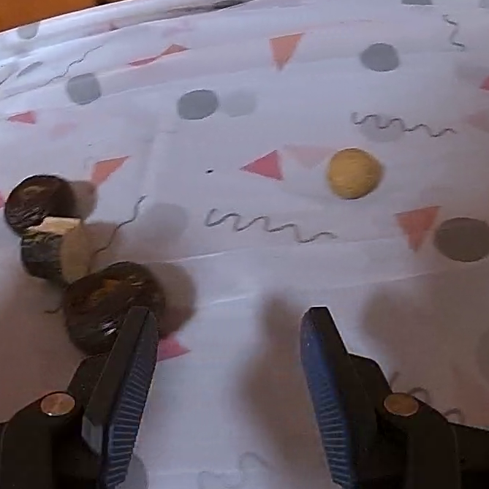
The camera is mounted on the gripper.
For the small yellow ball-shaped fruit near (x=353, y=171) and the dark round fruit near (x=97, y=302), which is farther from the camera? Answer in a sentence.
Between the small yellow ball-shaped fruit near (x=353, y=171) and the dark round fruit near (x=97, y=302), the greater distance from the camera belongs to the small yellow ball-shaped fruit.
Planning a pinch grasp: is the small yellow ball-shaped fruit near (x=353, y=171) narrower than the 7 centimetres finger gap? (Y/N)
Y
